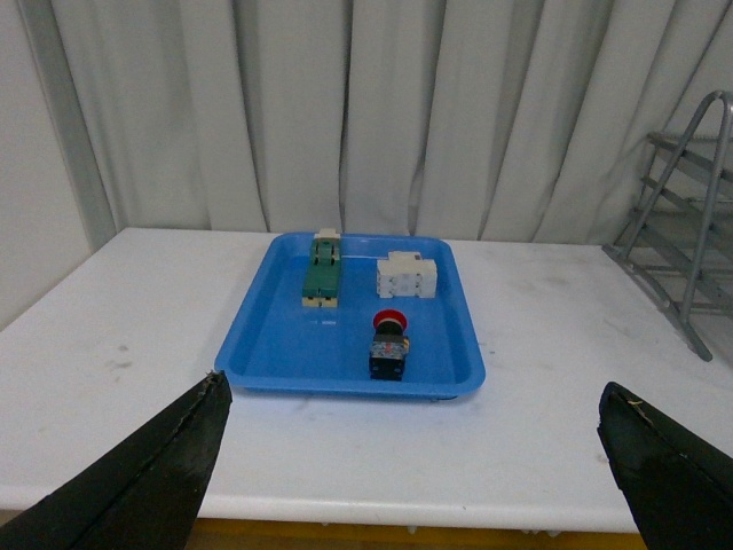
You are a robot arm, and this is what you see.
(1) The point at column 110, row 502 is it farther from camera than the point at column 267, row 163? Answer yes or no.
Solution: No.
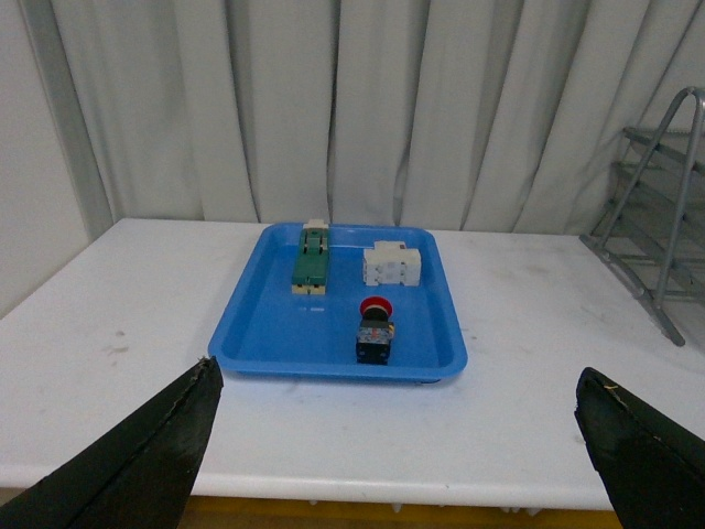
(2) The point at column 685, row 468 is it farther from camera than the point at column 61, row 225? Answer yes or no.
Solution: No.
